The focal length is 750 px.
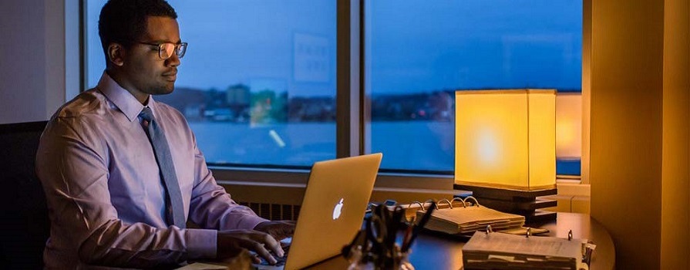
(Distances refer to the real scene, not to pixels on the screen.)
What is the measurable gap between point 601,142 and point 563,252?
0.98 metres

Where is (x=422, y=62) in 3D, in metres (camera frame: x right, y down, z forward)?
(0.33, -0.31, 3.17)

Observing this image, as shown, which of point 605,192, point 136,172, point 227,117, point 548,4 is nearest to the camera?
point 136,172

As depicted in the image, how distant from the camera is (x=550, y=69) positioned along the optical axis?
293 centimetres

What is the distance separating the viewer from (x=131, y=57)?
2.11m

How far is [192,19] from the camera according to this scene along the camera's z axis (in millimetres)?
3592

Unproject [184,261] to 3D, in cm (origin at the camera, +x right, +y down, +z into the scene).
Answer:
(-38, 30, 176)

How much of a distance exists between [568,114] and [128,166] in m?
1.51

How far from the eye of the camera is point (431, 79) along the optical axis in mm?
3162

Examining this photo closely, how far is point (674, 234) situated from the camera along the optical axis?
7.72 ft

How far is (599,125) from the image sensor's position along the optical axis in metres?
2.36

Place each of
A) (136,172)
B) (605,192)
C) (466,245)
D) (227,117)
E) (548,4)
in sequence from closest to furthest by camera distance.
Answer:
(466,245) → (136,172) → (605,192) → (548,4) → (227,117)

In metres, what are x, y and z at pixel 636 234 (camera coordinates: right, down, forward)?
(0.89, 0.30, 2.29)

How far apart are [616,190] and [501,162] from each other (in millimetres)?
369

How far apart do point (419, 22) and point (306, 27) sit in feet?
1.70

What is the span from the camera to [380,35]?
3.23m

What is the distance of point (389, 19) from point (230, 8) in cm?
78

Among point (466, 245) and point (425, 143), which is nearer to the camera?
point (466, 245)

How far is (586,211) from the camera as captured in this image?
2637 mm

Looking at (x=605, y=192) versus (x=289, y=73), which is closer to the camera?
(x=605, y=192)

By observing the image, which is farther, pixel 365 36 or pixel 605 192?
pixel 365 36

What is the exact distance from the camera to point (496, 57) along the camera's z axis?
3.03 meters

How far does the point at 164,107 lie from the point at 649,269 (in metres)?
1.56
